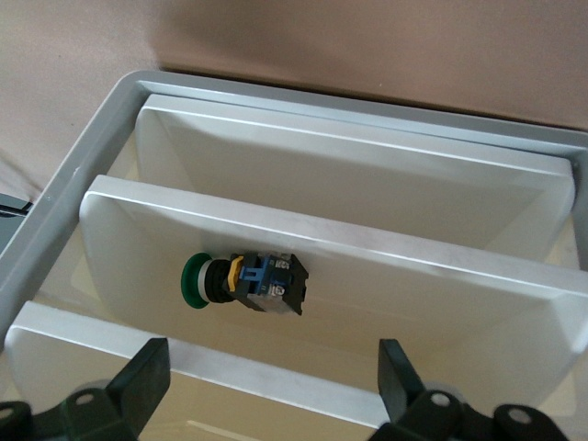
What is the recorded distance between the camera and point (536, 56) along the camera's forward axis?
0.530 ft

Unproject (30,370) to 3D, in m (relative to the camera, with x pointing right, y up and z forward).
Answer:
(-0.127, -0.070, 0.168)

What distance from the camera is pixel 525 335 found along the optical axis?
18.8 cm

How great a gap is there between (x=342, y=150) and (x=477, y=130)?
0.244 ft

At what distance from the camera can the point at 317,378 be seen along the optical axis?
5.73 inches

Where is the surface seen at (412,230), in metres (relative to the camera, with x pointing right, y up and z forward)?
(0.090, -0.004, 0.275)

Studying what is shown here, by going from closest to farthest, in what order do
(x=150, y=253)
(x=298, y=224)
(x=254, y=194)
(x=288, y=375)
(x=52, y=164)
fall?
(x=288, y=375) < (x=298, y=224) < (x=150, y=253) < (x=254, y=194) < (x=52, y=164)

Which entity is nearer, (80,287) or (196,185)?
(80,287)

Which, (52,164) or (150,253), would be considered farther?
(52,164)

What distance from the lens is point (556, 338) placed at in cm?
16.7

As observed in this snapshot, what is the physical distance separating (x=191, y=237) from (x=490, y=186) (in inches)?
7.17

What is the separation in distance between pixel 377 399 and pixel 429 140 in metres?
0.14

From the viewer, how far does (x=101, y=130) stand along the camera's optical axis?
7.98 inches

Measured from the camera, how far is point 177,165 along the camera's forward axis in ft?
0.87

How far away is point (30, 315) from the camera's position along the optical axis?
0.16 m

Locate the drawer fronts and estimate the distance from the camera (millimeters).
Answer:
[367, 266], 186 millimeters

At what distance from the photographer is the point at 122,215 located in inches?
8.04

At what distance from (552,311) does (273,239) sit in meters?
0.14

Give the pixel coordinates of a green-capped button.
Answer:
(246, 280)
